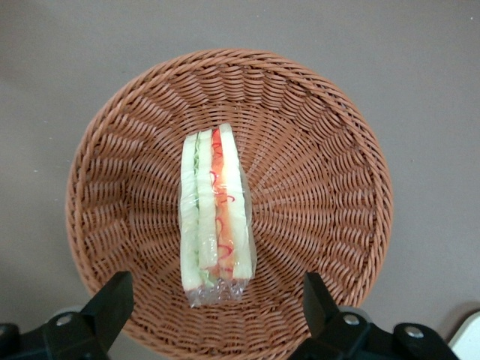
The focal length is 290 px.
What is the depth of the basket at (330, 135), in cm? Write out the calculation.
Physical size ≈ 29.1 cm
Opposite edges: (66, 204), (392, 204)
Apparent size = 392 − 66 = 326 px
Distance = focal length × physical size / apparent size = 290 × 29.1 / 326 = 25.9 cm
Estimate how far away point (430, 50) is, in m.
0.308
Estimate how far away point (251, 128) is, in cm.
29.4
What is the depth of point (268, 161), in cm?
29.7
